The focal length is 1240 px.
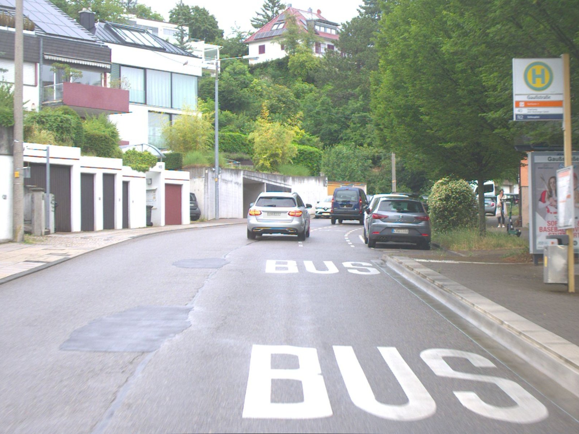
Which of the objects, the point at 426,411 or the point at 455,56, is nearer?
the point at 426,411

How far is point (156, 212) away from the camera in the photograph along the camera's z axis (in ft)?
177

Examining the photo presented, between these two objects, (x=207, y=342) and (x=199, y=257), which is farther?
(x=199, y=257)

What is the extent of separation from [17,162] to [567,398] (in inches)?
962

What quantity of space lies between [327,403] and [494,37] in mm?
13477

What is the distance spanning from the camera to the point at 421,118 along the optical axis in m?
34.1

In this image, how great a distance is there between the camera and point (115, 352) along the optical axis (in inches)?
463

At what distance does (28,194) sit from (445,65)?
12.2m

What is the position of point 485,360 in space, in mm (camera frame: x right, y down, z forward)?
(1847, 1340, 11714)

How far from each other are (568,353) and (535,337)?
1.24 meters

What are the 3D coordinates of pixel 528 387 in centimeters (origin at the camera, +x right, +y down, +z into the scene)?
(195, 139, 1016)

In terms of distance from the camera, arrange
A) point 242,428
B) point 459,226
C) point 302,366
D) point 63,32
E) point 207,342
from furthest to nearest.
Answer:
1. point 63,32
2. point 459,226
3. point 207,342
4. point 302,366
5. point 242,428

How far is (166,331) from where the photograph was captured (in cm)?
1352

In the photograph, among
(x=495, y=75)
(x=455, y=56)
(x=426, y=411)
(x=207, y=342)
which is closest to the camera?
(x=426, y=411)

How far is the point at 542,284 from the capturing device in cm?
1885

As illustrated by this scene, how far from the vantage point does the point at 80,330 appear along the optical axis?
13347mm

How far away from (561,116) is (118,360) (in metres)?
9.36

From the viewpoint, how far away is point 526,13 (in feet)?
62.3

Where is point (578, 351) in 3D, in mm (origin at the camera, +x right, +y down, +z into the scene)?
(2552, 1180, 10995)

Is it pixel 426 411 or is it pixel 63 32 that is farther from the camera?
pixel 63 32

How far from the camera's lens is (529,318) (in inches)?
541

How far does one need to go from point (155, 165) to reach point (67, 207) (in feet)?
51.4

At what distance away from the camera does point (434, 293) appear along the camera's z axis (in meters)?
18.9
